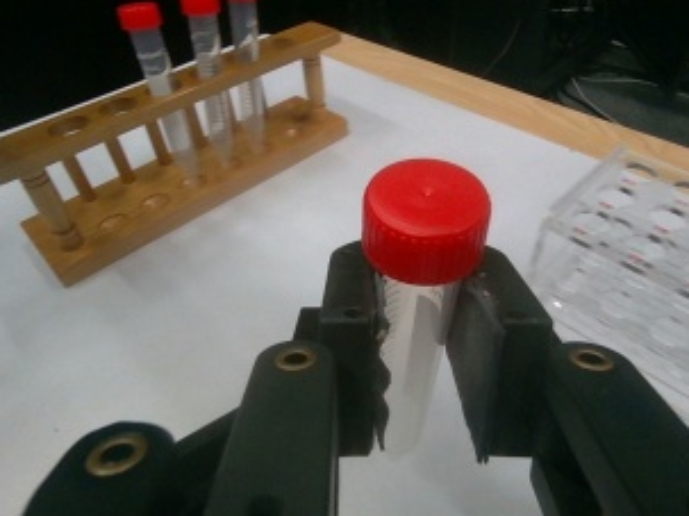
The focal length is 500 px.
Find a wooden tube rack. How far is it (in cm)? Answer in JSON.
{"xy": [87, 228], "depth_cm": 31.9}
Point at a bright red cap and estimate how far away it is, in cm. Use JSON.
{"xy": [139, 17], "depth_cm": 27.2}
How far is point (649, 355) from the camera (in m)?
0.248
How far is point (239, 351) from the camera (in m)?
0.263
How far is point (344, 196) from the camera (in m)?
0.357
